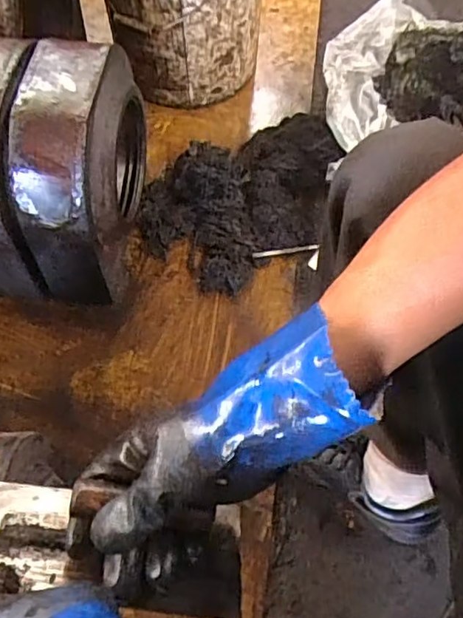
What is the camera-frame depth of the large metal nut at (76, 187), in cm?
81.6
